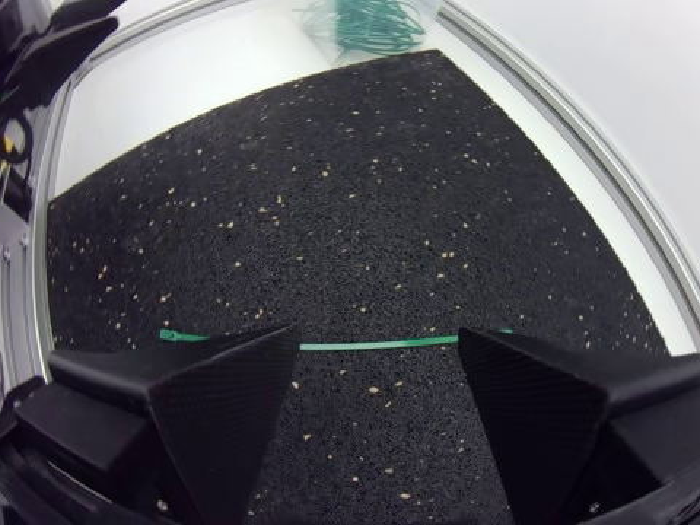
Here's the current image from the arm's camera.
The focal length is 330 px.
point (607,290) observed depth: 27.1 cm
the green strip near (374,346) observed depth: 25.2 cm
point (213,432) observed depth: 6.0 cm
point (411,483) observed depth: 21.0 cm
point (244,152) observed depth: 31.8 cm
point (603,298) observed depth: 26.8 cm
point (247,441) camera range: 7.5 cm
point (530,428) depth (from camera): 6.3 cm
